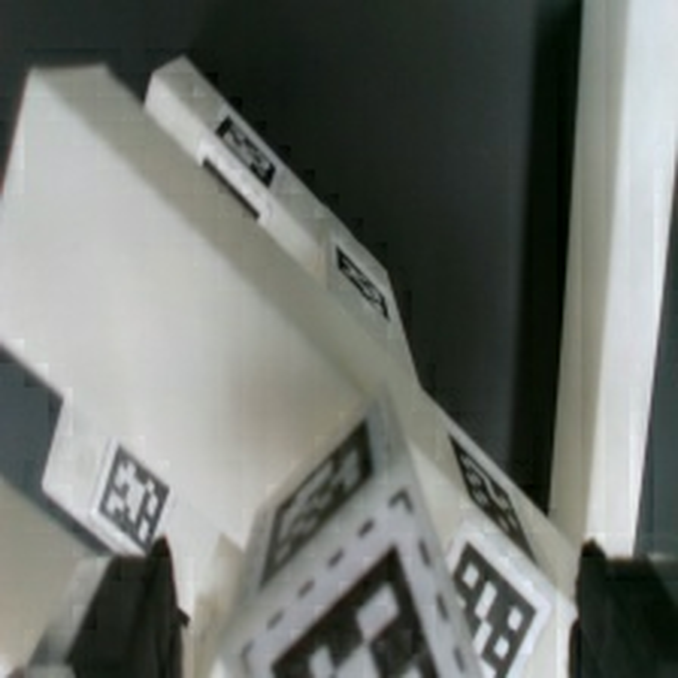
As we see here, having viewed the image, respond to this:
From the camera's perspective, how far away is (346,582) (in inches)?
2.40

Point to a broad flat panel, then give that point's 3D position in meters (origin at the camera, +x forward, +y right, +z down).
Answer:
[183, 334], at (0.091, -0.030, 0.000)

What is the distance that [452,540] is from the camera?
0.101 metres

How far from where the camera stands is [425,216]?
0.190 metres

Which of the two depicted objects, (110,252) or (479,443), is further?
(479,443)

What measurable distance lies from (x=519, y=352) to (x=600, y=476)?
40 mm

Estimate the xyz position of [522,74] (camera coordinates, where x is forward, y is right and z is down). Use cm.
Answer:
(18.2, 6.8, -5.5)

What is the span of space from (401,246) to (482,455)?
75 mm

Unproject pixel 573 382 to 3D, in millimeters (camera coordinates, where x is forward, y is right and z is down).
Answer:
(189, 90, 11)

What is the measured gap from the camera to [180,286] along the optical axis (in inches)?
3.52

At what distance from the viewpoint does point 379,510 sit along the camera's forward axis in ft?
0.198

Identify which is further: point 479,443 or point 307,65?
point 479,443

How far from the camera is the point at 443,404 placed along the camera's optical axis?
20.4cm

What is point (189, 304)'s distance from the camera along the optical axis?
9.0 cm

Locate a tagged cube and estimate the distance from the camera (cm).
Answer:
(379, 576), 6.1 cm

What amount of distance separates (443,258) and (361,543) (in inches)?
5.58

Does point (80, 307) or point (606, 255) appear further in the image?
point (606, 255)

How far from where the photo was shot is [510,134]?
18.6 centimetres

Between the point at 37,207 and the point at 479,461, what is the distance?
103 millimetres
